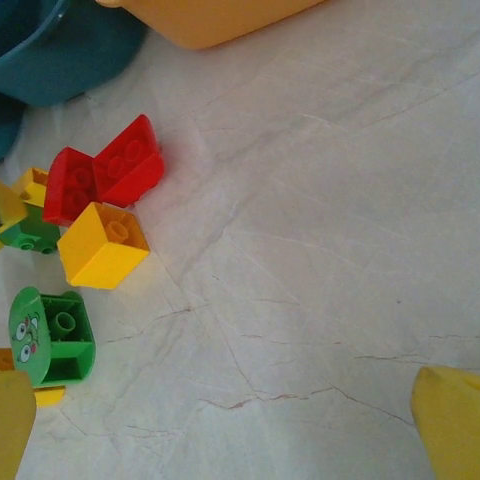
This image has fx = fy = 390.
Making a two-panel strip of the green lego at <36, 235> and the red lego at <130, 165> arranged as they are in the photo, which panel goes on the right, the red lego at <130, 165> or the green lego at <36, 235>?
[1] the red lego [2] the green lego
[1]
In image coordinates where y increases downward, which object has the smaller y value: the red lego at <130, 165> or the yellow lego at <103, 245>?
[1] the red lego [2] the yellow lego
[1]
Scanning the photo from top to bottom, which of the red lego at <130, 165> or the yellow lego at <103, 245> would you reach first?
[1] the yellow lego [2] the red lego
[2]
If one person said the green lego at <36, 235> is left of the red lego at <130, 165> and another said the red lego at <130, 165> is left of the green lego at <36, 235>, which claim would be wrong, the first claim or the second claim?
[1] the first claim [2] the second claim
[2]
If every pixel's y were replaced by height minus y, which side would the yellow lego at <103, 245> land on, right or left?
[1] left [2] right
[1]
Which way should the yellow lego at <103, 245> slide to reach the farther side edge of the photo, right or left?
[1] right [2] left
[1]
